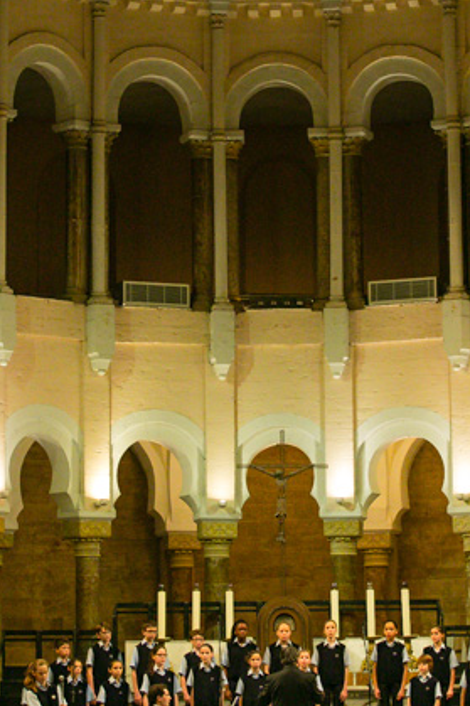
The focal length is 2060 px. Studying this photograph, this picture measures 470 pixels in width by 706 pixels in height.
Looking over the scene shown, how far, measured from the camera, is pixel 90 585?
104ft

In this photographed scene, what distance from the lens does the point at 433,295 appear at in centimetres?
3218

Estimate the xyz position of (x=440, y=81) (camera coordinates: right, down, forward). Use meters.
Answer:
(3.26, -4.30, 32.48)

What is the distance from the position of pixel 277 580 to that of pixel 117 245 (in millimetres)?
6470

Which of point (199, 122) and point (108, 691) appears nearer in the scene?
point (108, 691)

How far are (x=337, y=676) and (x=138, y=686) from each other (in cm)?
252

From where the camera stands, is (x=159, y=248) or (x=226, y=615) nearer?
(x=226, y=615)

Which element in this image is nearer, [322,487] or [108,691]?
[108,691]

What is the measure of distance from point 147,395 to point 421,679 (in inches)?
373

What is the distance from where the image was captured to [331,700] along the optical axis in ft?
82.9

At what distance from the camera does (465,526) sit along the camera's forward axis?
31.5 metres

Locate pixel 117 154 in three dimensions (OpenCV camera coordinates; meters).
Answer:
(-2.06, -3.47, 35.97)

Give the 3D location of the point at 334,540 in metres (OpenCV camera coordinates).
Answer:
(1.55, 2.90, 32.17)

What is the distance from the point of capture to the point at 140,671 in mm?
25420

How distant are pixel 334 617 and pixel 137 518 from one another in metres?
9.41

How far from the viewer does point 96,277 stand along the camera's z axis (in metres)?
31.8

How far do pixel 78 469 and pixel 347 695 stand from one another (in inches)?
272

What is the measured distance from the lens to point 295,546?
3631 cm

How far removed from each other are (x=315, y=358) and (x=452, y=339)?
7.49ft

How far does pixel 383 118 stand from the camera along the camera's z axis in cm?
3586

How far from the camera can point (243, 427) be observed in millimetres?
32316
